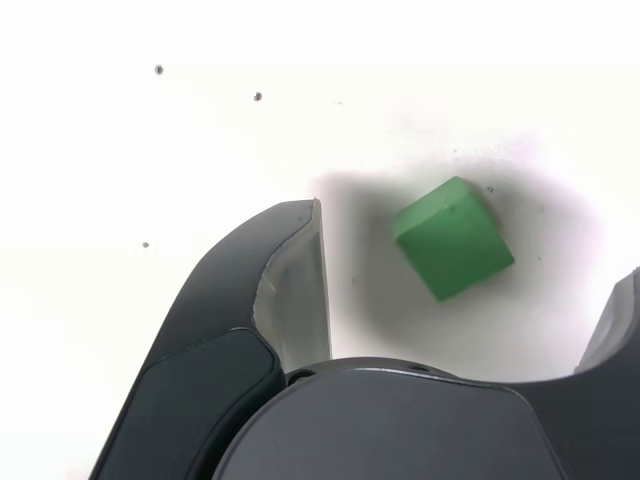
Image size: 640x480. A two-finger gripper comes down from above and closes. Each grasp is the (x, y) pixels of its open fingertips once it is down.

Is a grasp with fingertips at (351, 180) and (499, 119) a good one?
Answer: No

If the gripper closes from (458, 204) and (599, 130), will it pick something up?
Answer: No

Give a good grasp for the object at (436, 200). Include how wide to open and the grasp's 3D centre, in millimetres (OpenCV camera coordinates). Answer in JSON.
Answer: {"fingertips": [[394, 261], [501, 197]], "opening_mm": 64, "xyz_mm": [68, -5, 207]}

